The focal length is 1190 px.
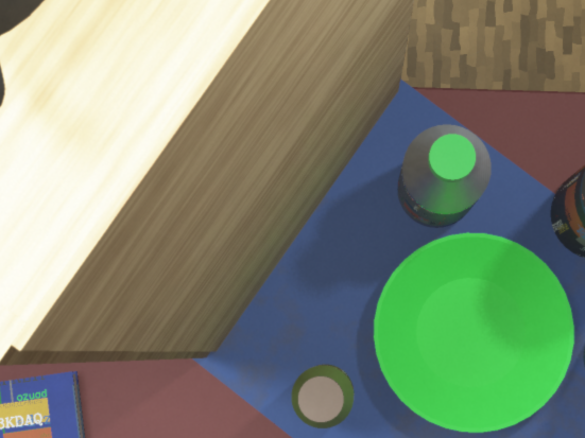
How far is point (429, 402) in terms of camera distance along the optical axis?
89.4 cm

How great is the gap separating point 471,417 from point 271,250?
0.202 meters

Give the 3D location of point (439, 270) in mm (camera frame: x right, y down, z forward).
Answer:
(112, 40, 912)

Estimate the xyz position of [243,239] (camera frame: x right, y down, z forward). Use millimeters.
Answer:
(-28, 11, 679)

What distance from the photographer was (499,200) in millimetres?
925

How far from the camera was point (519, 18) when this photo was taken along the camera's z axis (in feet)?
5.756

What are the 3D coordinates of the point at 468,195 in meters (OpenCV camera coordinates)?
(0.120, -0.016, 0.810)

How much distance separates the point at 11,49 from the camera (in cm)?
39.5

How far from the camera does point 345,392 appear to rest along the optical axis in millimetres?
809

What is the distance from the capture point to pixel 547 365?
89.3 centimetres

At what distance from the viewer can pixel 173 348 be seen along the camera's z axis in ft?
2.292

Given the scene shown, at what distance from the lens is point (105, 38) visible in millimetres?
393

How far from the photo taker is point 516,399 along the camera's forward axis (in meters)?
0.892
